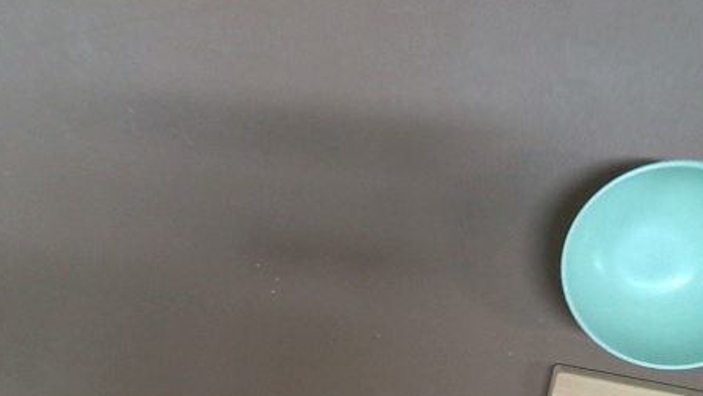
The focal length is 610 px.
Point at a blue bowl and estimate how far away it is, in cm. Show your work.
Pixel: (678, 258)
Edges: (678, 161), (678, 368)
Apparent size = 368 - 161 = 207 px
True size ≈ 13.3 cm
Distance = focal length × true size / apparent size = 610 × 13.3 / 207 = 39.2 cm
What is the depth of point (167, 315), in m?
0.519
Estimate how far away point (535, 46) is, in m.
0.419
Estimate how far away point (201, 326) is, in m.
0.514
